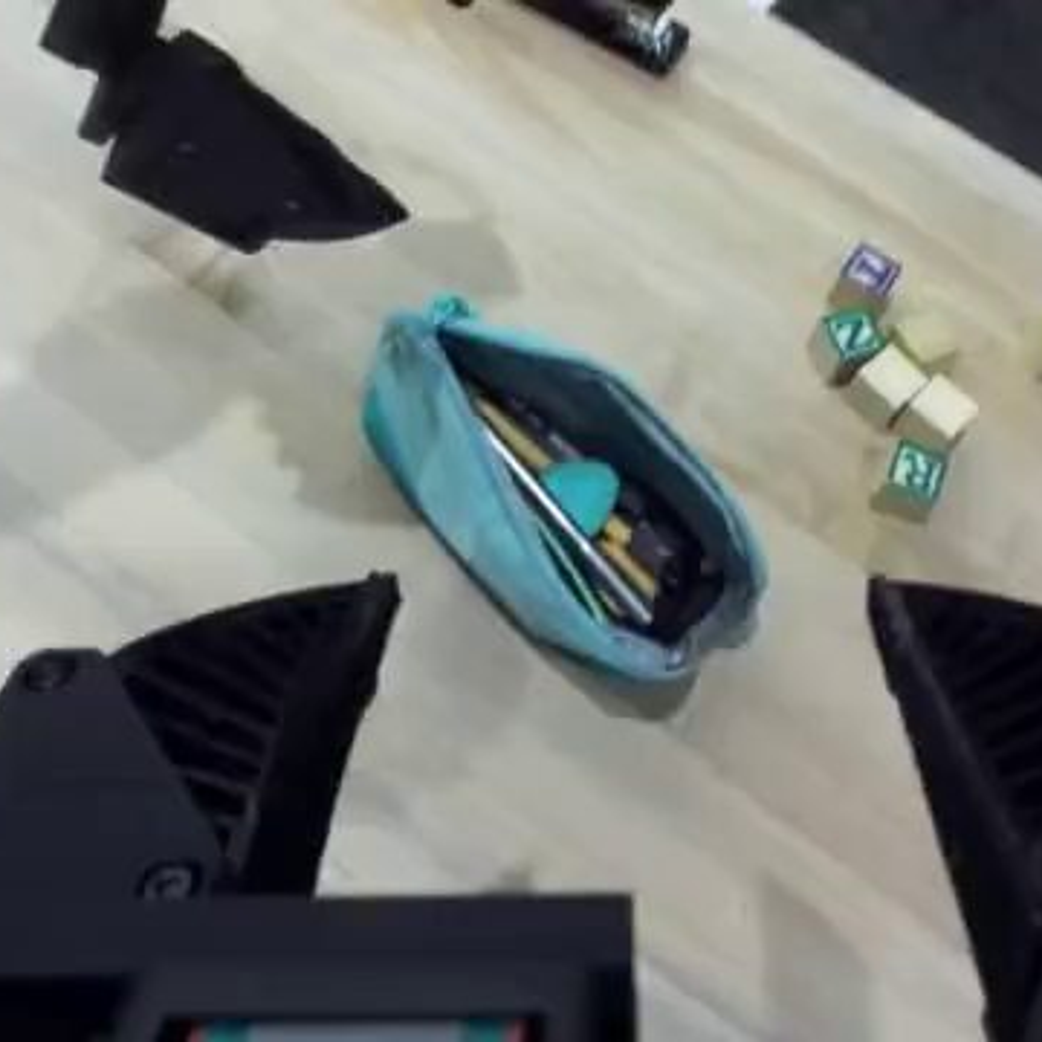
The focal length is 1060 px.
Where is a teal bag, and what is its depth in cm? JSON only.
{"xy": [424, 429], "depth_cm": 51.5}
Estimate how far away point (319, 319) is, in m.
0.59
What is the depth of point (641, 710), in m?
0.53
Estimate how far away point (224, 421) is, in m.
0.56
